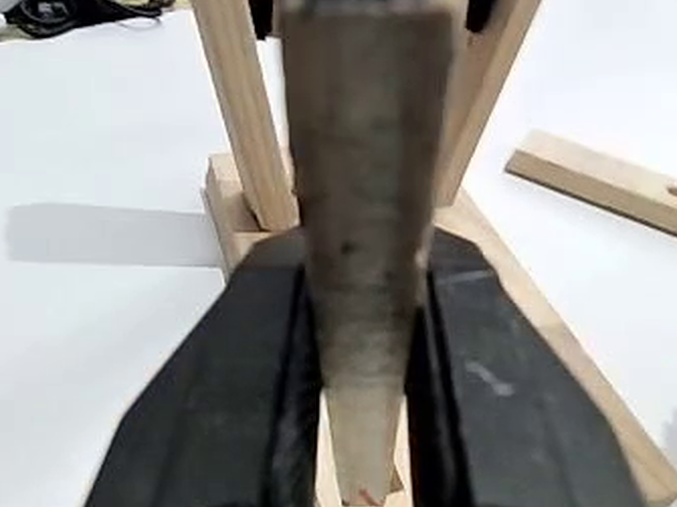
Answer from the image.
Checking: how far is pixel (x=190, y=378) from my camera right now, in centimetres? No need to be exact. 6 centimetres.
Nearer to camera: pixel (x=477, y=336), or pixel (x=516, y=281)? Pixel (x=477, y=336).
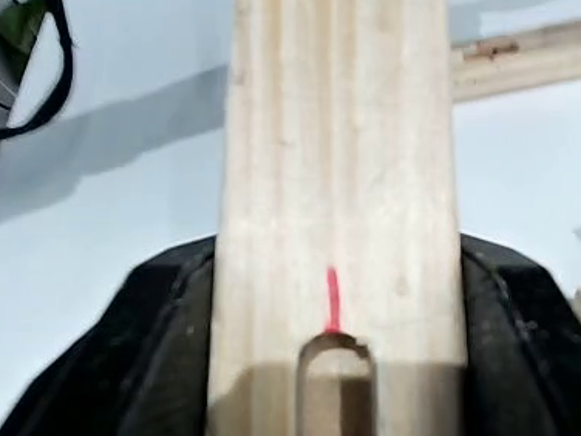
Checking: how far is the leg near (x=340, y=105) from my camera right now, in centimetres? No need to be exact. 9 centimetres.
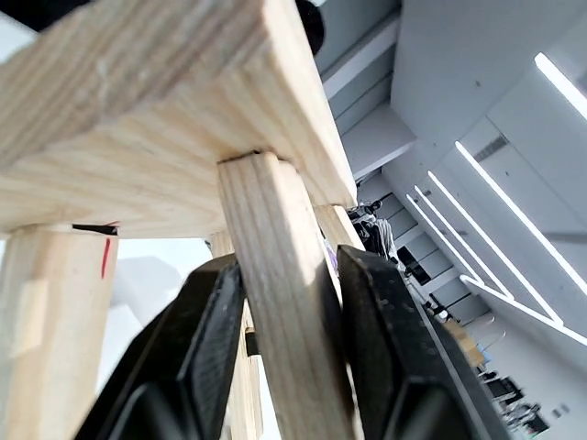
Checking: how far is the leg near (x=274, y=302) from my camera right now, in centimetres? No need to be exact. 8 centimetres.
